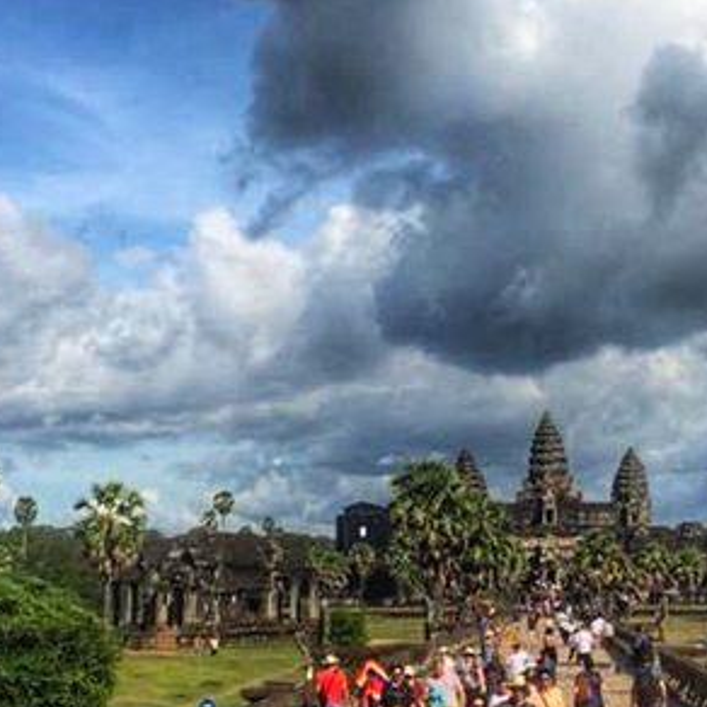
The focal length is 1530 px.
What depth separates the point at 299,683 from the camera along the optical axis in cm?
2793

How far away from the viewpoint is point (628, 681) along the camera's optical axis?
43.6m

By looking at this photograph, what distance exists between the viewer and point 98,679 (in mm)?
42849

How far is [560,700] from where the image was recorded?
797 inches

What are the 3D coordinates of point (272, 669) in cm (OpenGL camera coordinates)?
(-337, -1322, -6582)

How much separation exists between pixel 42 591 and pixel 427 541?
1279 inches

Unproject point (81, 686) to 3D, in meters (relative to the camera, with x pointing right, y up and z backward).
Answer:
(-7.26, -8.87, -42.14)

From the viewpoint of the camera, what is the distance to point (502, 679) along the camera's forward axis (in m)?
25.0

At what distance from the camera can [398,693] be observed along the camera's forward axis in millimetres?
24864

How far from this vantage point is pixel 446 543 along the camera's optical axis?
78.3m

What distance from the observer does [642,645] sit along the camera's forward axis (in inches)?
1313

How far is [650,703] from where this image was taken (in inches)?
970

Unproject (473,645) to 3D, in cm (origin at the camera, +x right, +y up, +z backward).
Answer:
(398, -959, -5133)
